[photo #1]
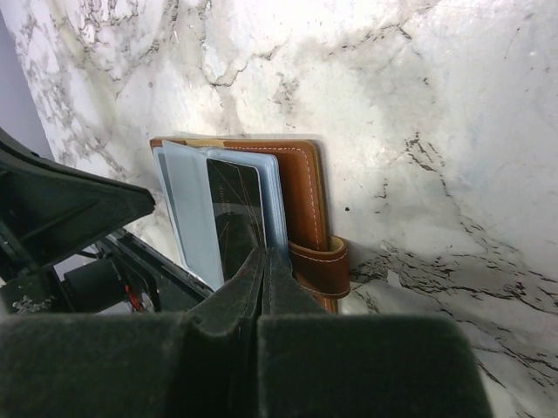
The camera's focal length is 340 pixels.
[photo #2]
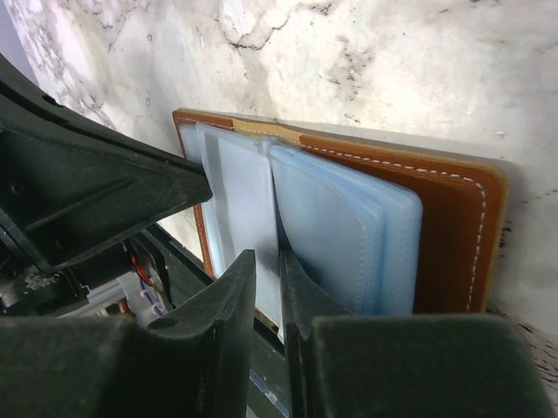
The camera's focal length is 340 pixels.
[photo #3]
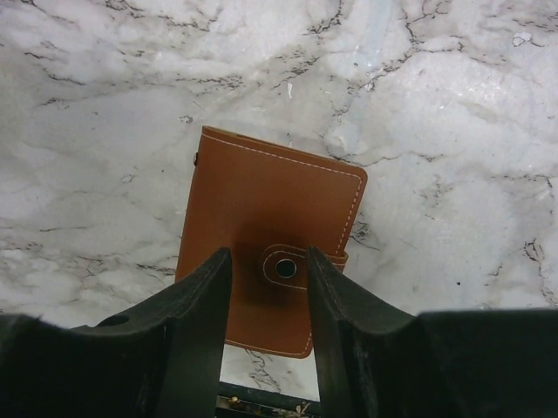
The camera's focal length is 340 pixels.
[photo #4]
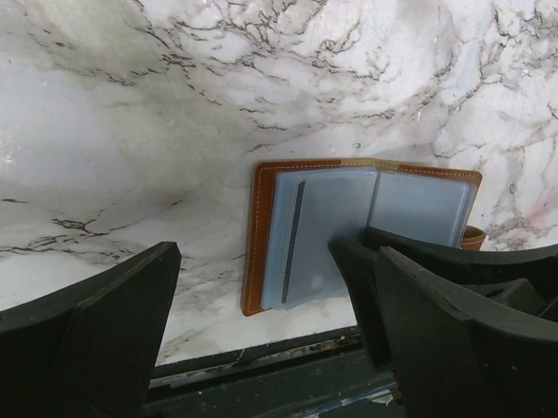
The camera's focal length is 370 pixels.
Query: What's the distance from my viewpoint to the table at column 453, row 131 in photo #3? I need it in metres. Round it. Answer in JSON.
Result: {"value_m": 0.16}
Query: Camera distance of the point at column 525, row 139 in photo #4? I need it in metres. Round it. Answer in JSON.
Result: {"value_m": 0.30}
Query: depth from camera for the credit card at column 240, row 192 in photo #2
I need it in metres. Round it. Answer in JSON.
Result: {"value_m": 0.15}
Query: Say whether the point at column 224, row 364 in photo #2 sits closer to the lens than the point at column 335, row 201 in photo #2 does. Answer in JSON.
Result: {"value": true}
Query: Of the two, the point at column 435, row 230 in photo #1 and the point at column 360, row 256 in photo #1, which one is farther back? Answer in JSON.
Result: {"value": "point at column 360, row 256 in photo #1"}
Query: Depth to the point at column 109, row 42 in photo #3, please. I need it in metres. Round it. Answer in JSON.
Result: {"value_m": 0.16}
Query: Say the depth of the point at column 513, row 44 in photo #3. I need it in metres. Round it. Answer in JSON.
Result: {"value_m": 0.15}
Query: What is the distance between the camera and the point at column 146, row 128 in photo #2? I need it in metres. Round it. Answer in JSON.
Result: {"value_m": 0.23}
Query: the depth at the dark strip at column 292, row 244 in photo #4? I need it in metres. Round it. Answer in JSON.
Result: {"value_m": 0.23}
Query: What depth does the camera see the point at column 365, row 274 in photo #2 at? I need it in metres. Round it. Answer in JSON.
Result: {"value_m": 0.09}
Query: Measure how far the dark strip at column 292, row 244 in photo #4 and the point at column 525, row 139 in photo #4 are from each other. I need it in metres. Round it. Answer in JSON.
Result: {"value_m": 0.23}
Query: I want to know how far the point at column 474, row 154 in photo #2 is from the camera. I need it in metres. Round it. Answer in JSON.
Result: {"value_m": 0.08}
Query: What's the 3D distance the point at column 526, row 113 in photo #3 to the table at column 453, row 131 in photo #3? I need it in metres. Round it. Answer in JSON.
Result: {"value_m": 0.03}
